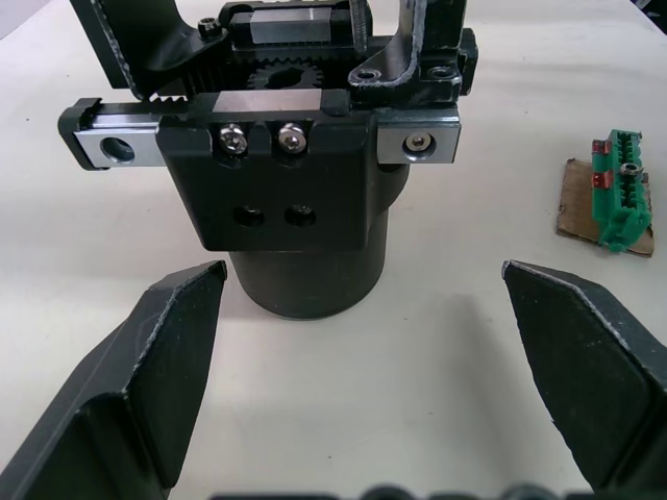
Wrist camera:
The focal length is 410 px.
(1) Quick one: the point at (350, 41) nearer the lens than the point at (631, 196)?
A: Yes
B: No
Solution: A
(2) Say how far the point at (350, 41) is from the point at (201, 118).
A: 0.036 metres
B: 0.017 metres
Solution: A
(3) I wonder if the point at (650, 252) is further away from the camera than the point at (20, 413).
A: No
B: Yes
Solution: B
